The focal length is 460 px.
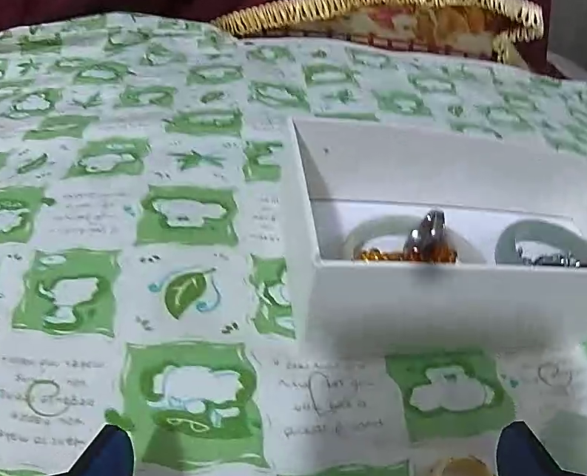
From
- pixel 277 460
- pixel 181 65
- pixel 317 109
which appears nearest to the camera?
pixel 277 460

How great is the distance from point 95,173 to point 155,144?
4.1 centimetres

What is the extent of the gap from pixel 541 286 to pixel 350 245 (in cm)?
8.5

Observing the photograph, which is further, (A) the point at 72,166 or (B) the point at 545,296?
(A) the point at 72,166

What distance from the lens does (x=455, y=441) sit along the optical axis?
13.2cm

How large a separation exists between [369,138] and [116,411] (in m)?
0.155

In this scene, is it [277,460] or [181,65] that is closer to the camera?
[277,460]

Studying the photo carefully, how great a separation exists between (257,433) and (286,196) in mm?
102

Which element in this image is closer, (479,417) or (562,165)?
(479,417)

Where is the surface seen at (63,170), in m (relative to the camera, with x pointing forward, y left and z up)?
(0.225, 0.125, 0.040)

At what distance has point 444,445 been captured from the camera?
13.1 centimetres

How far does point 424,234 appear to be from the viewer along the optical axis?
191mm

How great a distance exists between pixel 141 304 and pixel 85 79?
0.258m

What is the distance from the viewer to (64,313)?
0.153 m

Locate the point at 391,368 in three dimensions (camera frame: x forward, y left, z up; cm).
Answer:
(15.3, -3.5, -4.6)

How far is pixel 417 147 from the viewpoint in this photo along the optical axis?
21.0cm

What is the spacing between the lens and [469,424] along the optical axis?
0.450 feet

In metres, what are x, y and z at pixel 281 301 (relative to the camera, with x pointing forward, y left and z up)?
(0.172, 0.005, -0.024)

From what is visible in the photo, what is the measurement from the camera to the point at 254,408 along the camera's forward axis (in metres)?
0.135

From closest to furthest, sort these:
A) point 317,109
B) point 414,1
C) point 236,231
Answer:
point 236,231 < point 317,109 < point 414,1

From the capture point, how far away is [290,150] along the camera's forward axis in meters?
0.183

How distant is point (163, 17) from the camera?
402 mm

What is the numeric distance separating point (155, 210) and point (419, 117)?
20.6 cm
